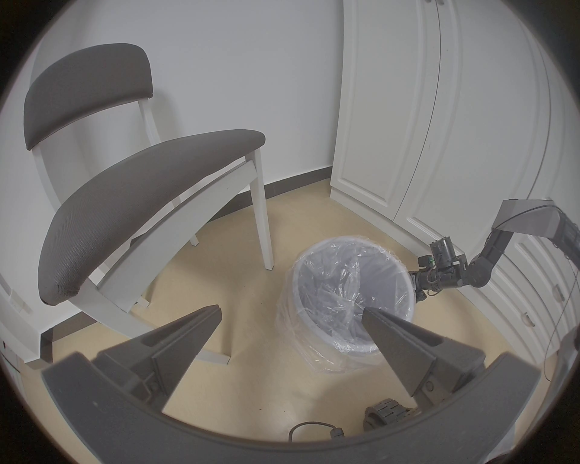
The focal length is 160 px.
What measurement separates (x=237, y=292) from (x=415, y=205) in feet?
2.421

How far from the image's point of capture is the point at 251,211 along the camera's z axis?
82.5 cm

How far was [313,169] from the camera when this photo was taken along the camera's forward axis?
0.990m

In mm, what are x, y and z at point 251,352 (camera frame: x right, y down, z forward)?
(-102, 329, 353)

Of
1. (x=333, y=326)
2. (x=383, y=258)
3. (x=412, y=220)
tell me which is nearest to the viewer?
(x=333, y=326)

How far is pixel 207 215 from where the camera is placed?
0.192 metres

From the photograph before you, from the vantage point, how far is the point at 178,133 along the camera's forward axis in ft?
1.494

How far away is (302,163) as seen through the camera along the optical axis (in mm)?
912

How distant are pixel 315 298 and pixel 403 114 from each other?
652 mm

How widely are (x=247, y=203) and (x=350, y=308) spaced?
0.728 meters

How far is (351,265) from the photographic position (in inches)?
13.36

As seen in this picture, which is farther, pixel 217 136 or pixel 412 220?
pixel 412 220

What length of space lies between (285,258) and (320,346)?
1.344ft

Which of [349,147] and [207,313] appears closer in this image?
[207,313]

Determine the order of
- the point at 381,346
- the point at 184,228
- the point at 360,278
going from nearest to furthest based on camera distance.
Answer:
the point at 381,346 → the point at 184,228 → the point at 360,278

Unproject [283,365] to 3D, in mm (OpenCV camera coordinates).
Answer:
(-14, 351, 330)

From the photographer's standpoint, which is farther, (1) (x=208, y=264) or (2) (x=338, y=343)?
(1) (x=208, y=264)

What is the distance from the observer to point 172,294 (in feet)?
1.522

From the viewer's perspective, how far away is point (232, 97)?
0.486 m

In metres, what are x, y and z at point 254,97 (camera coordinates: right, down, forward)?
(-0.150, -0.588, 0.531)

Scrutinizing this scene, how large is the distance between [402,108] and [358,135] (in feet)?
0.731

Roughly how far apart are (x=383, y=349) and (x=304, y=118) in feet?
3.139

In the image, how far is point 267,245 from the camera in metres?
0.468
